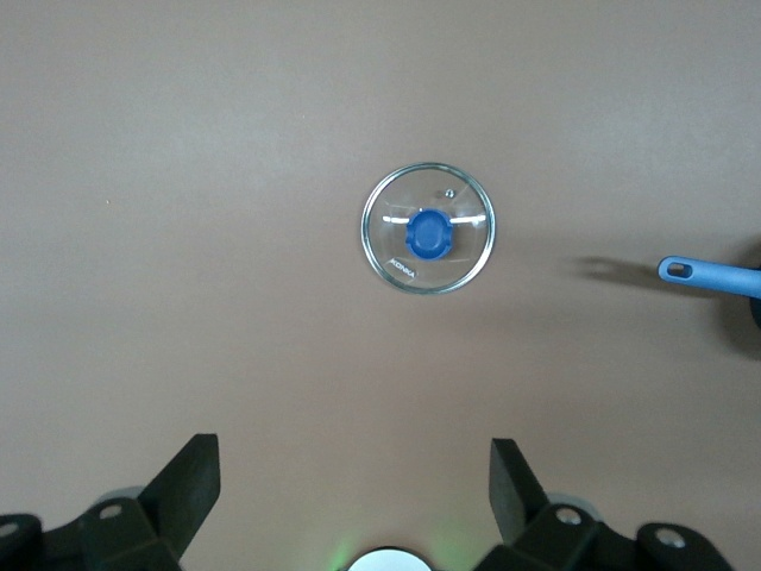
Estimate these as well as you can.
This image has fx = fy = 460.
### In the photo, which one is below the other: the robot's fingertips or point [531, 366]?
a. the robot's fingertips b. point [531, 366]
a.

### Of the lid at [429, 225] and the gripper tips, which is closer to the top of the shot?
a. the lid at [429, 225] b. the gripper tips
a.

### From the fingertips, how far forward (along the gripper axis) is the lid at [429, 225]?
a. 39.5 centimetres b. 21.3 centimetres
a.

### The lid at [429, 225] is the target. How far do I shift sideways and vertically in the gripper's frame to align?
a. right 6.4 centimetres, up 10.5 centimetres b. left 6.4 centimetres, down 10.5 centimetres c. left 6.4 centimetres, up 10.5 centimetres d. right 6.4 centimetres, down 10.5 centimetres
a.

